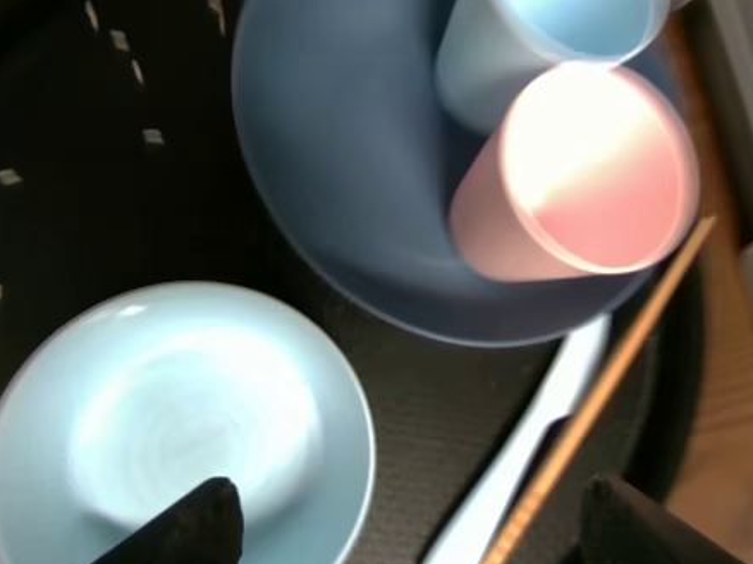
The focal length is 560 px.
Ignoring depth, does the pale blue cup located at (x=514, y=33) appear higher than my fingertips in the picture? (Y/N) Y.
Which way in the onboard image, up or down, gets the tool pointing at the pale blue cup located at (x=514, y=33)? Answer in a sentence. Move the hand up.
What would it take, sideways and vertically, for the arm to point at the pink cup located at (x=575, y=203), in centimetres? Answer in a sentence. Slide 6.6 centimeters to the right and 1.0 centimeters up.
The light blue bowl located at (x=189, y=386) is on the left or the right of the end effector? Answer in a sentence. That's left.
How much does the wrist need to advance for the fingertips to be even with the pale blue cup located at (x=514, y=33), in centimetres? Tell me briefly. Approximately 14.9 centimeters.
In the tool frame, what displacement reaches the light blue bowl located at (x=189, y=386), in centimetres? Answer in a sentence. Measured from the fingertips in the end effector's frame, the light blue bowl located at (x=189, y=386) lies 8.9 centimeters to the left, 5.5 centimeters down and 11.6 centimeters forward.
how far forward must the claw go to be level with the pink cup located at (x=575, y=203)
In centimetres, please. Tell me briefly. 15.1 centimeters from the fingertips.
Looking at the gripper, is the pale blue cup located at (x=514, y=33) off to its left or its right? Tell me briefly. The pale blue cup located at (x=514, y=33)? right.
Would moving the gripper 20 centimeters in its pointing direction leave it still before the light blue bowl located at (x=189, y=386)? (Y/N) N.
